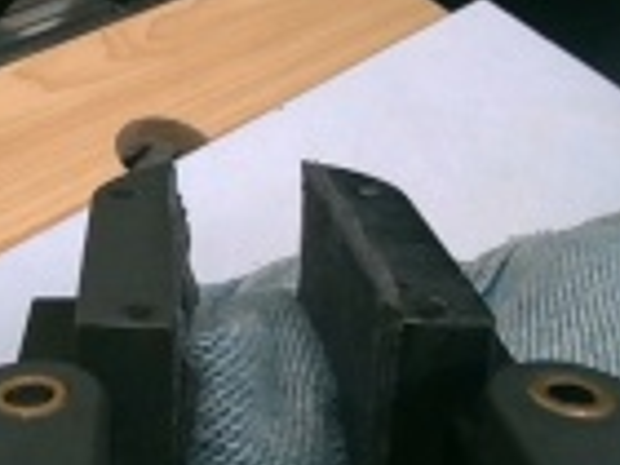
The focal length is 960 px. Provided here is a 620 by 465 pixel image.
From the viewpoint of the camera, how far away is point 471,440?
7.9 centimetres

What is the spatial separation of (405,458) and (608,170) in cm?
44.7

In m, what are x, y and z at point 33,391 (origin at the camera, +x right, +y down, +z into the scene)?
(-0.022, 0.013, 0.073)

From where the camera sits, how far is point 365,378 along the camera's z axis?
0.085 metres

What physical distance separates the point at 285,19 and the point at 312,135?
123 millimetres

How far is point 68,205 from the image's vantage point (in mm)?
391

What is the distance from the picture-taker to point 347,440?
3.60 inches

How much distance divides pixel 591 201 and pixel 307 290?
396 millimetres

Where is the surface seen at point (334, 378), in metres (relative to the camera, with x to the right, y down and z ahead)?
(0.002, 0.015, 0.097)

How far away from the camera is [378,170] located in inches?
17.47

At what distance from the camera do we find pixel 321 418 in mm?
95

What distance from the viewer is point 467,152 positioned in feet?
1.558

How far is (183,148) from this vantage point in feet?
1.444

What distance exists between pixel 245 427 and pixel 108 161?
0.340 meters

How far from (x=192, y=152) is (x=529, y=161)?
0.164 metres

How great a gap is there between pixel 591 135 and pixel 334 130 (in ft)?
0.481

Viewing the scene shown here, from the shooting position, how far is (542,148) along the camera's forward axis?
498mm

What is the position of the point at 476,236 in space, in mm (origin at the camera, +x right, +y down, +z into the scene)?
(70, 2, 435)
